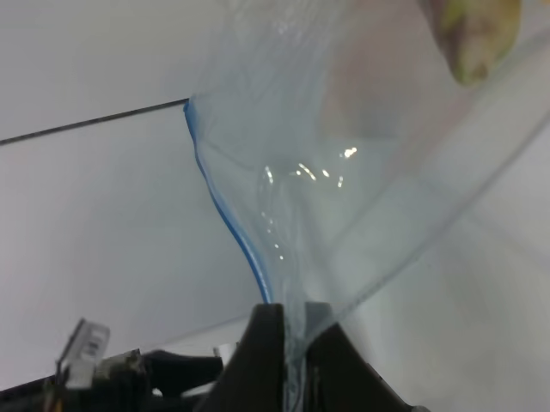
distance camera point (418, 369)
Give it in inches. 16.4
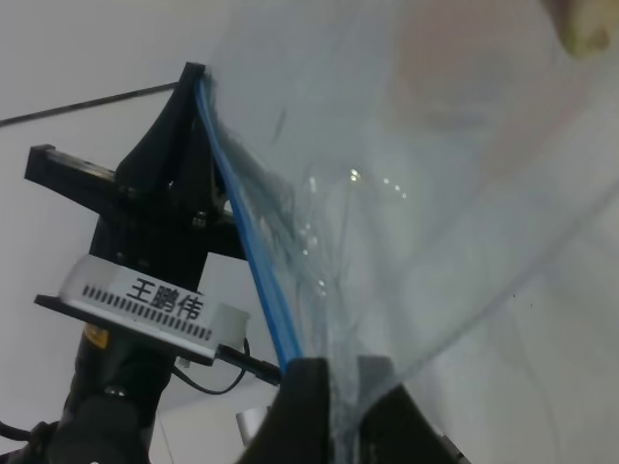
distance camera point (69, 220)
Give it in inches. 28.2
